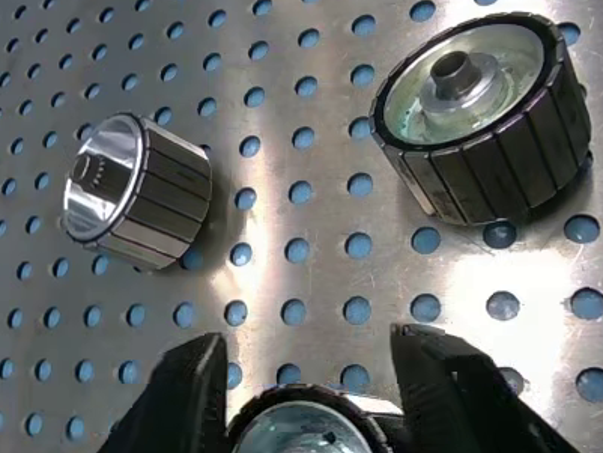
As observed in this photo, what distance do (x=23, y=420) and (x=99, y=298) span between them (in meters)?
0.04

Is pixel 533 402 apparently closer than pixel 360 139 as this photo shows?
Yes

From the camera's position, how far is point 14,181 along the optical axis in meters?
0.21

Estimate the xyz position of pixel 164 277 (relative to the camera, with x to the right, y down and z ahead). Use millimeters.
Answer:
(-38, 14, 162)

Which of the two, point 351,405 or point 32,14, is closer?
point 351,405

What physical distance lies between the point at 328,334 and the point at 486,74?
0.209ft

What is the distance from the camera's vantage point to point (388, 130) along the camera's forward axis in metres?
0.12

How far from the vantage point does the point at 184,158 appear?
14.9 cm

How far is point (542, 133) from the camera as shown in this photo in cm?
10.6

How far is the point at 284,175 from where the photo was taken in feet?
0.52

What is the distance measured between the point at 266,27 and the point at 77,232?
82 millimetres

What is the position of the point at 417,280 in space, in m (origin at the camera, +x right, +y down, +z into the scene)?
(0.025, 0.012, 0.133)

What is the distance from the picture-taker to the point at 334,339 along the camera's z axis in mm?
135

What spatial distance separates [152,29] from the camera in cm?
20.1

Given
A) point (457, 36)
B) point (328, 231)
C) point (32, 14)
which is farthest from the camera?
point (32, 14)

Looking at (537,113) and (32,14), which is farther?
(32,14)

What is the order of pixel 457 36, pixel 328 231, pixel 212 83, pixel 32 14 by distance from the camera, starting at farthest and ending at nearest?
pixel 32 14 → pixel 212 83 → pixel 328 231 → pixel 457 36

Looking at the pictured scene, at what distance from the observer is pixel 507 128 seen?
0.338 ft

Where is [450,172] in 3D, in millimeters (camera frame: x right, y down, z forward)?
(27, -9, 110)

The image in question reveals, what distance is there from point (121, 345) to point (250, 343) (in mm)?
41

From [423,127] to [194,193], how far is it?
61 mm

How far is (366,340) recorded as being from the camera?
0.433 feet

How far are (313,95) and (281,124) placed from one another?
0.01 metres
